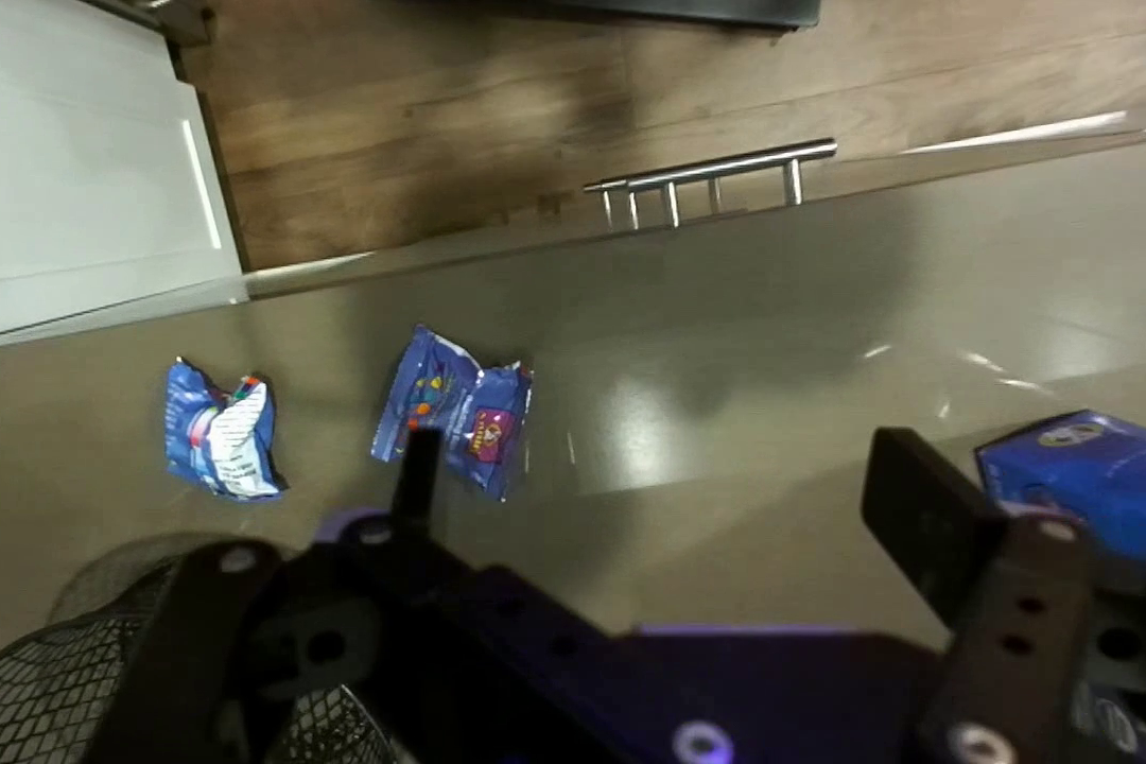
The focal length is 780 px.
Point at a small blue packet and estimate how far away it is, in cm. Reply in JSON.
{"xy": [220, 426], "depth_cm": 36.9}
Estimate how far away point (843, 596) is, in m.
0.396
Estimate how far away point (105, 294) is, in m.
0.884
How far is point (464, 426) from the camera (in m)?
0.360
